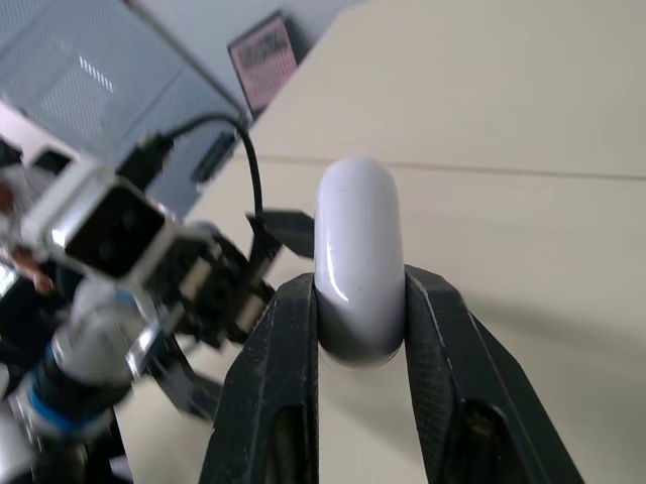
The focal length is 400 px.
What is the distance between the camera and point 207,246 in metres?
0.20

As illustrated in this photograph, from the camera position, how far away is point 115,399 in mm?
286

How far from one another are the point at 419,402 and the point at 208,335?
145 millimetres

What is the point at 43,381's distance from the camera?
27.3cm

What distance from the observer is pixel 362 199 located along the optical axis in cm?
9.5

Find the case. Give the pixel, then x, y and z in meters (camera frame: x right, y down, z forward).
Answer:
(357, 251), at (0.007, 0.002, 0.087)

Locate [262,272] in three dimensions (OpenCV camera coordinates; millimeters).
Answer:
(-34, 17, 217)

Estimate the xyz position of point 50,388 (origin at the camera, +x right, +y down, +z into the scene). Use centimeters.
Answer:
(-19.2, 10.4, 27.1)

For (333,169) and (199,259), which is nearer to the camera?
(333,169)

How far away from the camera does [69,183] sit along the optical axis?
17.4cm

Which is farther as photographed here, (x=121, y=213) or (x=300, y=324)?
(x=121, y=213)

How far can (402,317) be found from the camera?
85 millimetres

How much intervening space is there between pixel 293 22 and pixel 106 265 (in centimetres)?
101.4

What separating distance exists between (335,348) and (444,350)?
27 mm

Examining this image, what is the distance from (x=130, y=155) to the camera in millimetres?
204

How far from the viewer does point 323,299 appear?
0.09 m

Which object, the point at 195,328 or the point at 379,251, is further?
the point at 195,328

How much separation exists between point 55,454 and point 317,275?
0.32 m
